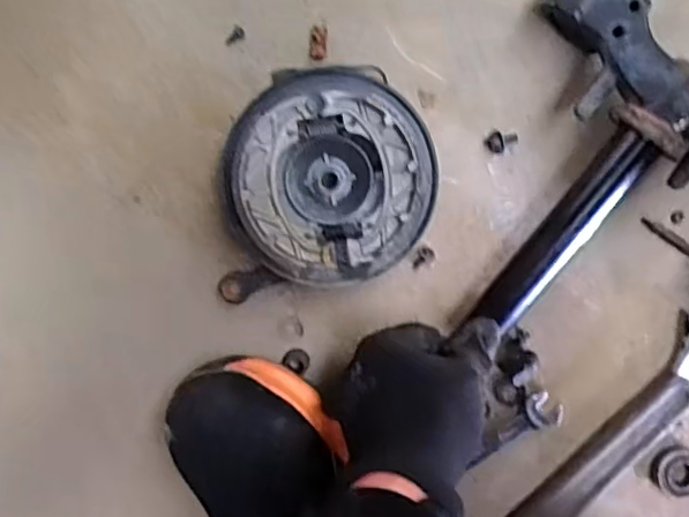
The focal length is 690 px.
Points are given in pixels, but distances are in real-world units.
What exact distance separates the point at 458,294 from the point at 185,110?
0.697 feet

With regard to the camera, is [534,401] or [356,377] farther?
[534,401]

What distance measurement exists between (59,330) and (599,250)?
36.1 cm

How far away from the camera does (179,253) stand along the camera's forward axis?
0.46m

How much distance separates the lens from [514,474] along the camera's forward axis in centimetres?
47.2

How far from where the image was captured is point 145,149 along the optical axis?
1.456ft

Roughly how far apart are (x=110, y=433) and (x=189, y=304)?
110mm

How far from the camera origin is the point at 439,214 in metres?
0.45

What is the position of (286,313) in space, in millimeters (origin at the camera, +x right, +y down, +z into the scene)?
(-38, 36, 459)

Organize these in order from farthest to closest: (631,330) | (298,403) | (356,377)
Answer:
(631,330) → (298,403) → (356,377)

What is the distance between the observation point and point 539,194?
441 millimetres

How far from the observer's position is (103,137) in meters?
0.44

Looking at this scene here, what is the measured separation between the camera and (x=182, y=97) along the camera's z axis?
17.25 inches

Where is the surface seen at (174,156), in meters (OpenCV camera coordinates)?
(-0.109, -0.066, 0.444)

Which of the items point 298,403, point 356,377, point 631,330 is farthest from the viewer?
point 631,330

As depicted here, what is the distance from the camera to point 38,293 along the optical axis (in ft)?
1.49

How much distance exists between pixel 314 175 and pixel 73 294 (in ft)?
0.60

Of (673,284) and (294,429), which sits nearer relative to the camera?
(294,429)

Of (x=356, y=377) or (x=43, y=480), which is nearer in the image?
(x=356, y=377)

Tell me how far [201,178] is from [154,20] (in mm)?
102

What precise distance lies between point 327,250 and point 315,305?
0.07 m

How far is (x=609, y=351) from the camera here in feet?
1.53

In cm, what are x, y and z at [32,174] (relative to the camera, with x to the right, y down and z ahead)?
(-20.0, -5.4, 44.1)
